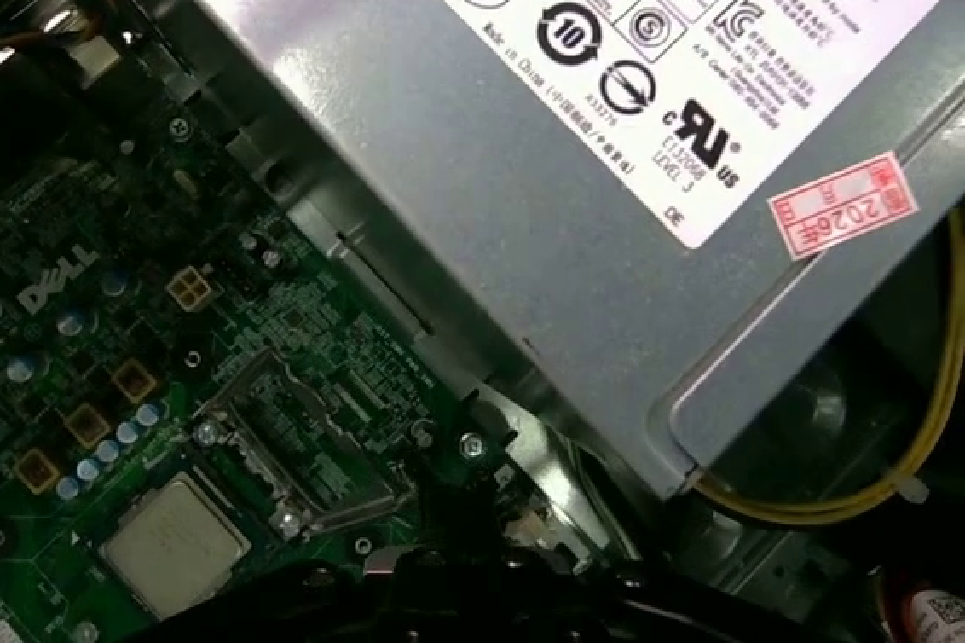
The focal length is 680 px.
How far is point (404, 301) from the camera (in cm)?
21.1
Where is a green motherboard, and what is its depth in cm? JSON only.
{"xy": [63, 341], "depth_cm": 20.1}
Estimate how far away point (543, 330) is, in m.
0.067
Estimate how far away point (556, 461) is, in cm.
21.2
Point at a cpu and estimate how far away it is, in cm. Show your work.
Position in the image: (176, 546)
Endpoints: (129, 588), (221, 509)
Size in pixels = sqrt((221 - 129)**2 + (588 - 509)**2) = 121 px
True size ~ 3.4 cm
Distance = focal length * true size / size in pixels = 680 * 3.4 / 121 = 19.1 cm
